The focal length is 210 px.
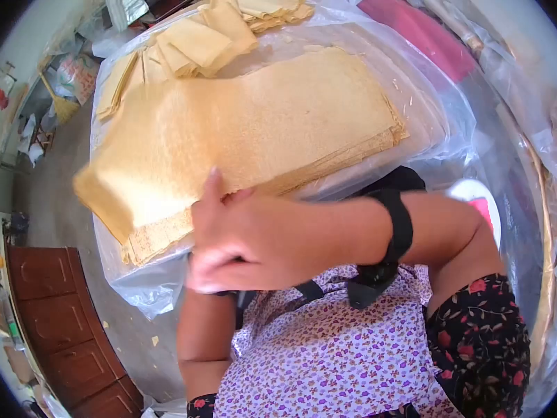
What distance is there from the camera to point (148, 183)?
30.0cm

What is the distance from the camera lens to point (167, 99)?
333mm

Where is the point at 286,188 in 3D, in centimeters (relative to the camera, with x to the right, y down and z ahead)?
(1.5, -3.8, 39.8)

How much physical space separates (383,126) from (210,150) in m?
0.351

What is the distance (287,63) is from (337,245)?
486mm

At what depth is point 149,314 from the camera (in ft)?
2.348

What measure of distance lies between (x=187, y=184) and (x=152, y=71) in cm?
53.9

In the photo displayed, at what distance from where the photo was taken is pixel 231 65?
467 mm

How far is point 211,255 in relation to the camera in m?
0.165

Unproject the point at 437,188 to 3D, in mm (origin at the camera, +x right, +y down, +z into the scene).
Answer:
(550, -74, 588)

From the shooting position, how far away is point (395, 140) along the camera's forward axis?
1.299 ft

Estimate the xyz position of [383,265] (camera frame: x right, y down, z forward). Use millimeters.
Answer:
(103, 56, 186)

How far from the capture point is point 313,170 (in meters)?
0.393

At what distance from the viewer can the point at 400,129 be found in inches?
15.53

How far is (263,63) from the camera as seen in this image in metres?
0.452

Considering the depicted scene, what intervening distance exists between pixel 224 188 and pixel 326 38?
519 mm
